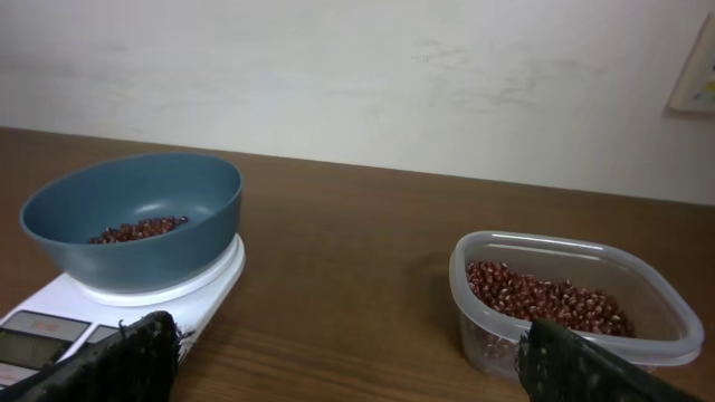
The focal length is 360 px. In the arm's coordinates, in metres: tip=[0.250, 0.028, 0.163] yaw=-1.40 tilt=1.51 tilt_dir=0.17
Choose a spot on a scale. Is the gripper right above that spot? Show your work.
Scale: at (70, 314)
Where the gripper would land: below the image
Offset right in the image: about -0.228 m
Offset up in the image: about 0.147 m
Image right, in the arm's axes = (cos(yaw), sin(yaw)) = (cos(-1.40), sin(-1.40)) = (0.170, -0.985)
Image up, in the arm's axes = (-sin(yaw), cos(yaw)) = (0.985, 0.170)
Move = offset right * image right + offset up * image up = -0.228 * (0.170, -0.985) + 0.147 * (0.985, 0.170) = (0.106, 0.250) m
New position = tip + move = (0.250, 0.028) + (0.106, 0.250) = (0.356, 0.278) m
Length of the move = sqrt(0.106^2 + 0.250^2) = 0.272 m
Lined up (within 0.02 m)? 0.272 >= 0.02, so no
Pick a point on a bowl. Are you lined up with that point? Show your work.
Bowl: at (127, 190)
Where the gripper would land: below the image
Offset right in the image: about -0.234 m
Offset up in the image: about 0.267 m
Image right, in the arm's axes = (cos(yaw), sin(yaw)) = (cos(-1.40), sin(-1.40)) = (0.170, -0.985)
Image up, in the arm's axes = (-sin(yaw), cos(yaw)) = (0.985, 0.170)
Move = offset right * image right + offset up * image up = -0.234 * (0.170, -0.985) + 0.267 * (0.985, 0.170) = (0.223, 0.276) m
New position = tip + move = (0.250, 0.028) + (0.223, 0.276) = (0.473, 0.304) m
Length of the move = sqrt(0.223^2 + 0.276^2) = 0.355 m
Lined up (within 0.02 m)? 0.355 >= 0.02, so no
